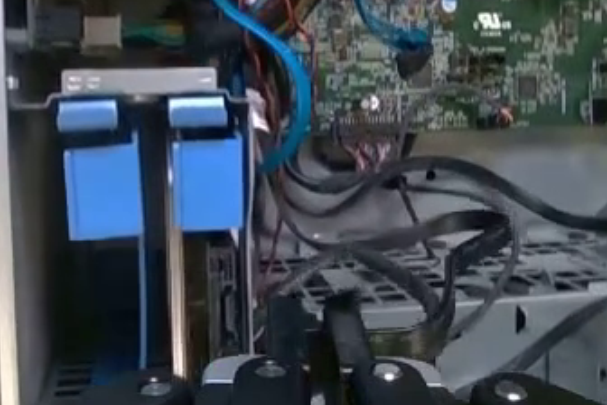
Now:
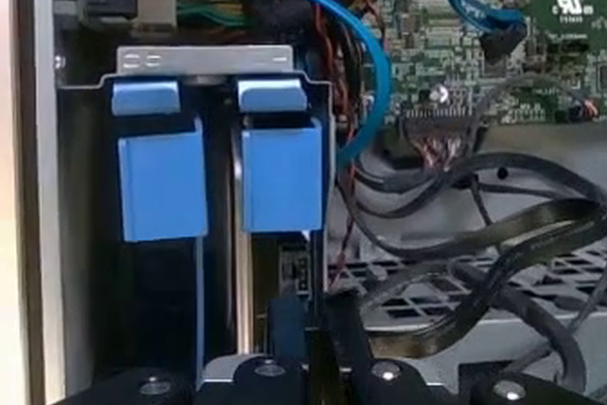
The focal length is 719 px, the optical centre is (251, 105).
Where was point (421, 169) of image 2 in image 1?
[354, 171]
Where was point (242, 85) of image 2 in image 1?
[173, 104]
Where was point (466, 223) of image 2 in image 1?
[395, 220]
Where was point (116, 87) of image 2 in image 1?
[61, 106]
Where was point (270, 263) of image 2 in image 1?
[198, 257]
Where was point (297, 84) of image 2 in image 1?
[220, 102]
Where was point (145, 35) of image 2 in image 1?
[94, 54]
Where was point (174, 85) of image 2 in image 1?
[113, 104]
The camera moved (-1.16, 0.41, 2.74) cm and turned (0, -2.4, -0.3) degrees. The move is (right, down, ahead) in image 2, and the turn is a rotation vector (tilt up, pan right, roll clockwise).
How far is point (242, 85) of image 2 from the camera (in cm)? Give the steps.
In image 1: (173, 104)
Lens distortion: small
With the camera's turn undone = (173, 104) rotated by (0, 2.4, 0.3) degrees = (203, 104)
Parallax in x = 203 - 242 = -39 px
Pixels from centre = 203 - 251 = -48 px
Depth = (focal length × move right - pixels from centre × move ahead) / parallax = (719 × (-1.16) - (-48) × 2.74) / (-39) = (-834.04 - (-131.52)) / (-39) = -702.52 / (-39) = 18.0 cm
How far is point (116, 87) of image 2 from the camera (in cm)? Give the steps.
In image 1: (61, 106)
Lens distortion: small
With the camera's turn undone = (61, 106) rotated by (0, 2.4, 0.3) degrees = (93, 105)
Parallax in x = 93 - 116 = -23 px
Pixels from centre = 93 - 251 = -158 px
Depth = (focal length × move right - pixels from centre × move ahead) / parallax = (719 × (-1.16) - (-158) × 2.74) / (-23) = (-834.04 - (-432.92)) / (-23) = -401.12 / (-23) = 17.4 cm
